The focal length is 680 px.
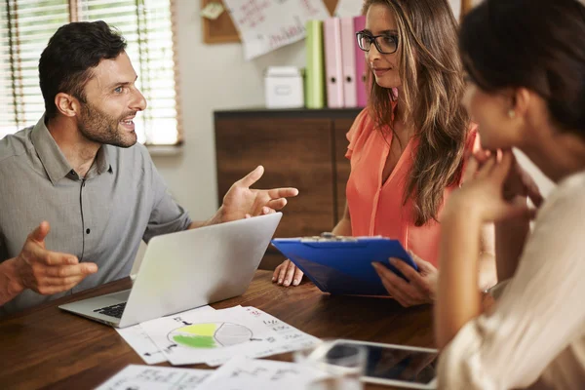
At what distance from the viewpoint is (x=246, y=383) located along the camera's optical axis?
41.5 inches

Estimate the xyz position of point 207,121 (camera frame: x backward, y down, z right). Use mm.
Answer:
(-3840, -414, -479)

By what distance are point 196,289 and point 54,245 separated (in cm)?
65

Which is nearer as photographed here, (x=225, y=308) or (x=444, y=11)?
(x=225, y=308)

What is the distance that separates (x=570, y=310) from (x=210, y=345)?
0.62 metres

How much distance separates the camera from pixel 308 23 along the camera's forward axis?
3066mm

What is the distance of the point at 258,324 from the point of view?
1344 millimetres

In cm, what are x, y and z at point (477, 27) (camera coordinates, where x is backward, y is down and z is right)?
(-99, -24, 27)

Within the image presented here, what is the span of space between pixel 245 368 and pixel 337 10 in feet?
8.29

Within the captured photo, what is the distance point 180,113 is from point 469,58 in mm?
3037

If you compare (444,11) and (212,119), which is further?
(212,119)

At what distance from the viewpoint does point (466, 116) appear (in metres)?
1.84

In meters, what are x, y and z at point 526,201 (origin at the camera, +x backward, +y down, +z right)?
(-1.20, 0.01, 0.41)

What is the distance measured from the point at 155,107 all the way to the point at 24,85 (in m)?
1.01

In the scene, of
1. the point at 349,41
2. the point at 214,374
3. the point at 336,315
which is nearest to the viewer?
the point at 214,374

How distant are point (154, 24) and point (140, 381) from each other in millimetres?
3127

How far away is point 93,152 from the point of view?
6.54 feet

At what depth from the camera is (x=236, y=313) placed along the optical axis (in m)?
1.41

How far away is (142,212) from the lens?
2084 millimetres

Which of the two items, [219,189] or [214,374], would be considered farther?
[219,189]

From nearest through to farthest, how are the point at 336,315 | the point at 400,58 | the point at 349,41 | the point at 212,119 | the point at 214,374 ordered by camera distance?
the point at 214,374 → the point at 336,315 → the point at 400,58 → the point at 349,41 → the point at 212,119

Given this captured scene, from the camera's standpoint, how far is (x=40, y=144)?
1.89 metres

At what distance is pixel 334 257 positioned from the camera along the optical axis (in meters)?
1.34
